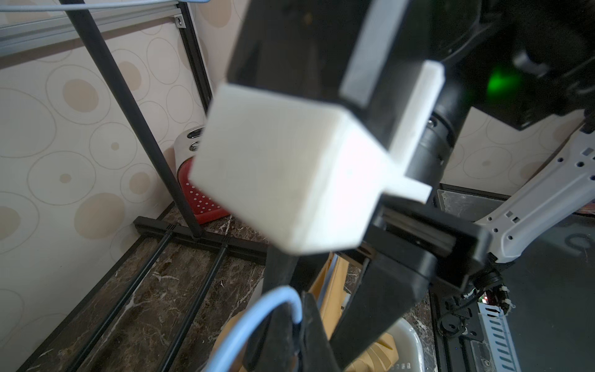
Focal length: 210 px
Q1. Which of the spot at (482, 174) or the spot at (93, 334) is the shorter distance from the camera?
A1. spot at (93, 334)

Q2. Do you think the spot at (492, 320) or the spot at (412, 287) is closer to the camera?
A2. spot at (412, 287)

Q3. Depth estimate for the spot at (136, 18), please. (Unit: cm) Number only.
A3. 46.3

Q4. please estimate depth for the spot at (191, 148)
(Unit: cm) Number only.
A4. 50.4

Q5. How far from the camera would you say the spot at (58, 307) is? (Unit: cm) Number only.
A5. 44.3

